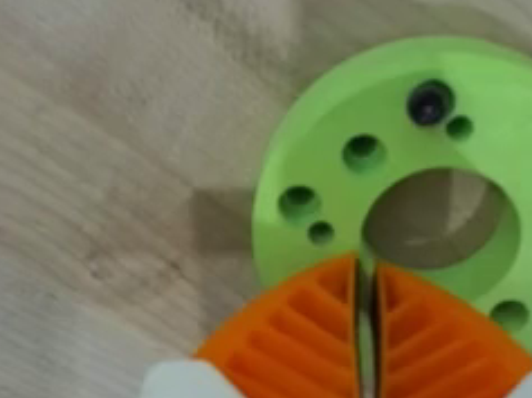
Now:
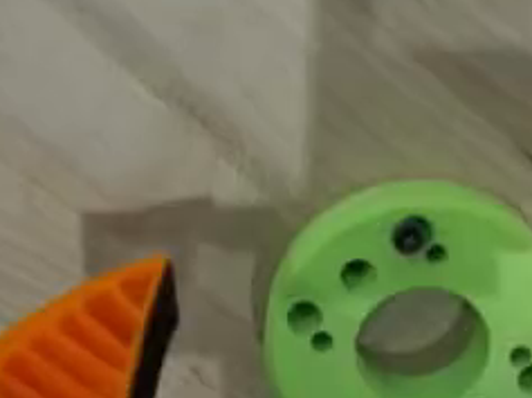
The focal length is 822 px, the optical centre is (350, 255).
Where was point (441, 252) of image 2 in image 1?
[465, 126]
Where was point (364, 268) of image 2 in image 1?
[371, 145]
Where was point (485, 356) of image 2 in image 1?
[516, 248]
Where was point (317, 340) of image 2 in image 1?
[315, 231]
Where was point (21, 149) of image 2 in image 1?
out of view
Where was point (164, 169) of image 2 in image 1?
[124, 25]
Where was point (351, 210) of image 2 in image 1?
[354, 73]
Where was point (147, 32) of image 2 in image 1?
out of view
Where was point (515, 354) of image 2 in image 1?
out of view
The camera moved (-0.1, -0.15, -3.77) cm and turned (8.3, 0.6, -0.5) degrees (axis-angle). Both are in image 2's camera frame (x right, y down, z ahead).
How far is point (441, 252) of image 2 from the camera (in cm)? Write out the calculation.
Match in image 1: (465, 126)
Lens distortion: small
Without the rotation = (465, 126) rotated by (-8.3, -0.6, 0.5) degrees = (455, 247)
Disparity in x = 455 - 441 = 14 px
Pixels from centre = 455 - 350 = 105 px
Depth = (focal length * move right - pixels from centre * move ahead) / disparity = (822 * (-0.1) - 105 * (-3.77)) / 14 = (-82.2 - (-395.85)) / 14 = 313.65 / 14 = 22.4 cm
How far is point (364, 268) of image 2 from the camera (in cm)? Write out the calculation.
Match in image 1: (371, 145)
Lens distortion: small
Without the rotation = (371, 145) rotated by (-8.3, -0.6, 0.5) degrees = (363, 265)
Disparity in y = 265 - 268 = -3 px, too small to triangulate
Depth by eye ≈ 22.7 cm
